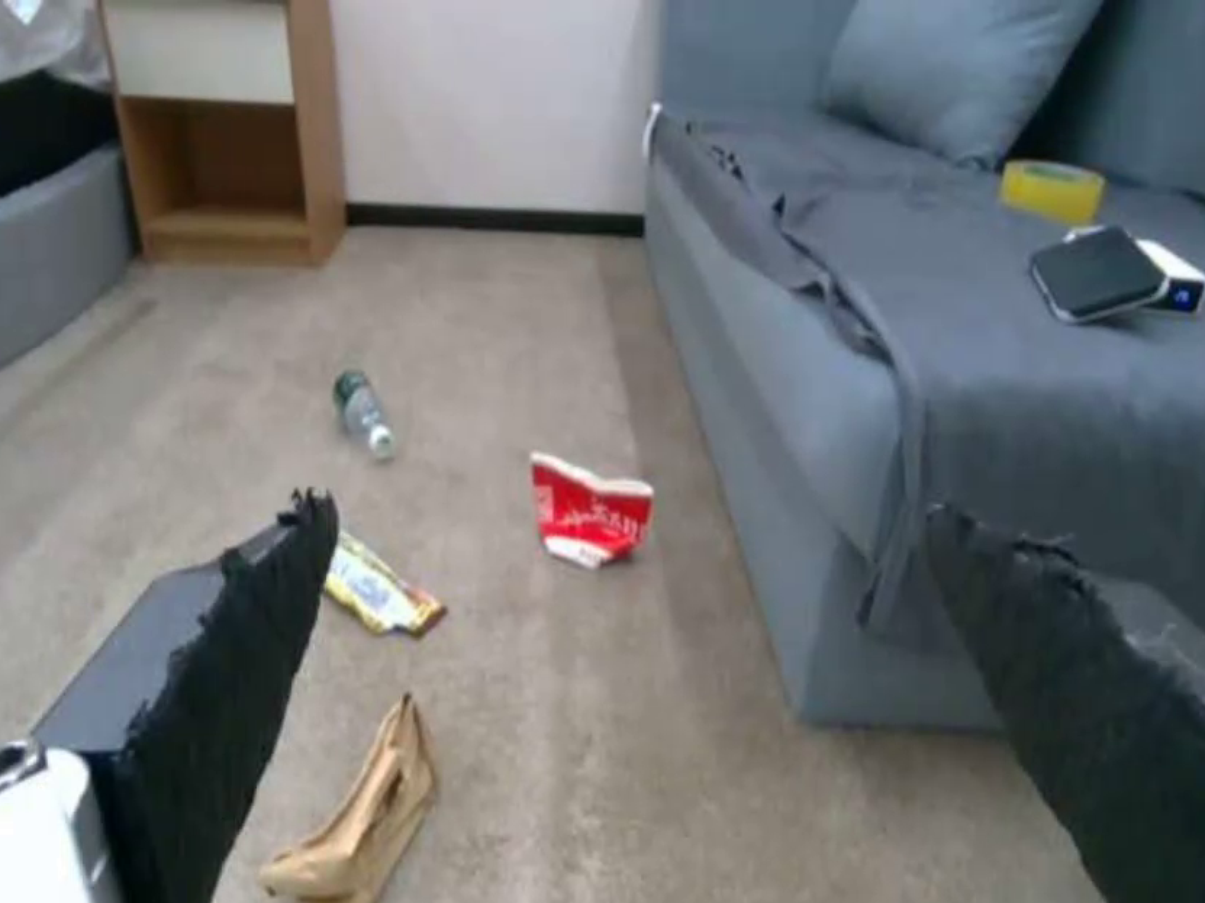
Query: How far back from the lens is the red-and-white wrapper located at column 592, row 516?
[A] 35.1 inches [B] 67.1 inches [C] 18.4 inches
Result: A
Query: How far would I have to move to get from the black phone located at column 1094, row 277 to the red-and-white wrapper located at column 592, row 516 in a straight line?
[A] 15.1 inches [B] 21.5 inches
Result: B
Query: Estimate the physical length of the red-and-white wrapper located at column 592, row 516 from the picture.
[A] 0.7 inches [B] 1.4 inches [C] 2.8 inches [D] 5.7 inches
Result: D
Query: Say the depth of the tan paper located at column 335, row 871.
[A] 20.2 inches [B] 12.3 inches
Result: A
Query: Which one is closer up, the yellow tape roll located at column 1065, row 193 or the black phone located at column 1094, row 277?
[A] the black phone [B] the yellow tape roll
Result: A
